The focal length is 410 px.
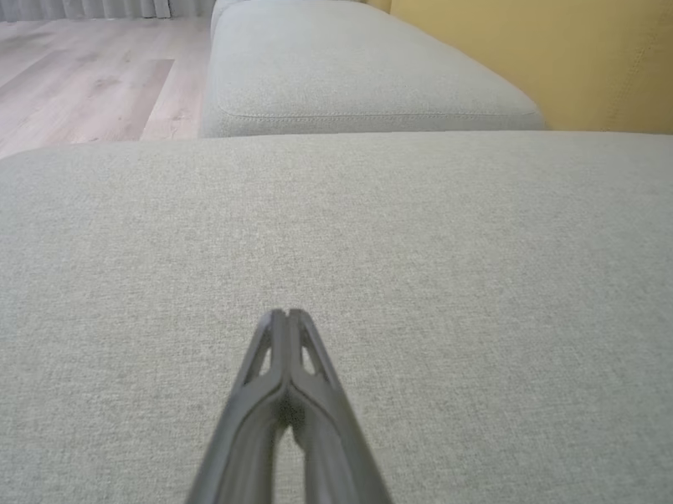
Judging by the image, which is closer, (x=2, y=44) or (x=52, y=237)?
(x=52, y=237)

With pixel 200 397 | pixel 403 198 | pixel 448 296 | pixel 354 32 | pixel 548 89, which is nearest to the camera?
pixel 200 397

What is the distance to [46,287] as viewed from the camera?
22.6cm

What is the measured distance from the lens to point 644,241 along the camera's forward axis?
0.307 meters

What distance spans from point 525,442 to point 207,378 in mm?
149

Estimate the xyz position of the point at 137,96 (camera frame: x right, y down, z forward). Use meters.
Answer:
(-0.822, -0.648, 1.650)

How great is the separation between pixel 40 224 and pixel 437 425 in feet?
0.972

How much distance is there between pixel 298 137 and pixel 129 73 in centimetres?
189.7

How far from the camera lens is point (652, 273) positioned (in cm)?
28.0

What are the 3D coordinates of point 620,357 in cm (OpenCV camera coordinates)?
(14.8, 5.6, 22.6)

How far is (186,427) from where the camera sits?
170 mm

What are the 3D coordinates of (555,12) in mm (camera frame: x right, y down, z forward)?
(363, -399, 749)

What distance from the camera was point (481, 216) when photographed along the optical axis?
1.034 ft

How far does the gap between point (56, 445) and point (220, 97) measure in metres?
0.601

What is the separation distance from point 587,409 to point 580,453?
2.4cm

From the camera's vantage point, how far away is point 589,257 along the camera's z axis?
0.287m

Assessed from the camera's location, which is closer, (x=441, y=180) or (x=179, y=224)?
(x=179, y=224)

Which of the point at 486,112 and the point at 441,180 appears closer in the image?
the point at 441,180

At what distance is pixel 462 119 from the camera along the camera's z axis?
668 mm

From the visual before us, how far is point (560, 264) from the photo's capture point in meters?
0.278

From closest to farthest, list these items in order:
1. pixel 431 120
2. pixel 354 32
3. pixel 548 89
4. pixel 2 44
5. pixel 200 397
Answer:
pixel 200 397
pixel 431 120
pixel 548 89
pixel 354 32
pixel 2 44

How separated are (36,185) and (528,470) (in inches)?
15.94

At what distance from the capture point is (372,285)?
249 millimetres
